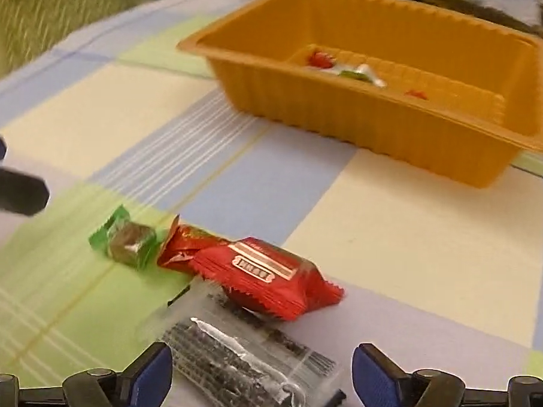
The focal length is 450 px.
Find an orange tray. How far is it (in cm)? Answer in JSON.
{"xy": [484, 78], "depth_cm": 37.7}
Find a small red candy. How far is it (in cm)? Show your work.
Location: (268, 280)
Opposite edges: (253, 310), (280, 248)
Apparent size = √((280 − 253)² + (310 − 248)²) = 68 px
True size ≈ 2.8 cm
Distance = focal length × true size ÷ apparent size = 450 × 2.8 ÷ 68 = 18.5 cm
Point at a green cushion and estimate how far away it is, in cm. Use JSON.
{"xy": [39, 15], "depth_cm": 101.3}
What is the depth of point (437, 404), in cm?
7.9
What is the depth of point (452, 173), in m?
0.29
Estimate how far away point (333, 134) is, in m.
0.32
